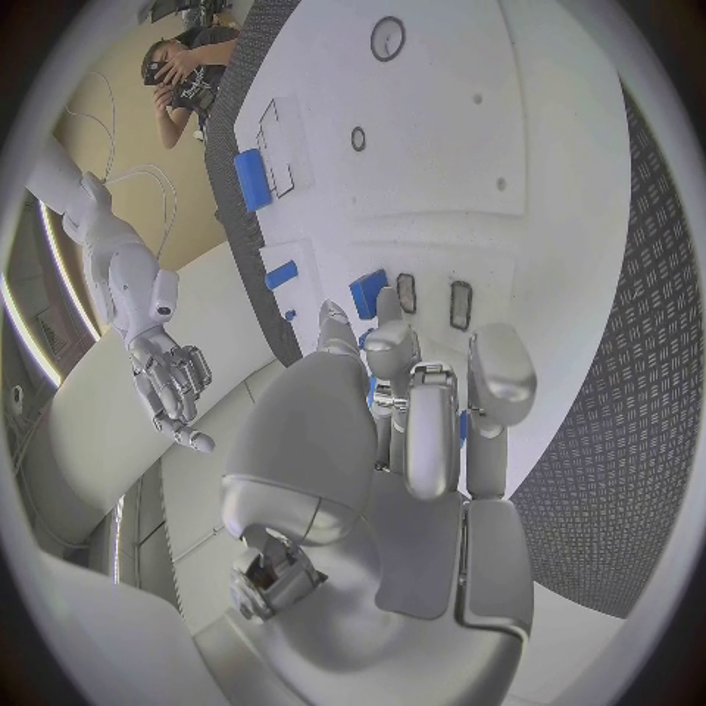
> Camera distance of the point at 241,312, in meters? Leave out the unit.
1.350
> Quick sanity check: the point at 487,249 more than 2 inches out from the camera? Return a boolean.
True
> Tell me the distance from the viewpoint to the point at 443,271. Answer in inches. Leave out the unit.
4.0
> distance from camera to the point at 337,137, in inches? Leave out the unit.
4.1
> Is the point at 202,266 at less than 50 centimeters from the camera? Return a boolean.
False
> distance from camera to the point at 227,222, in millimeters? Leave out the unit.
407
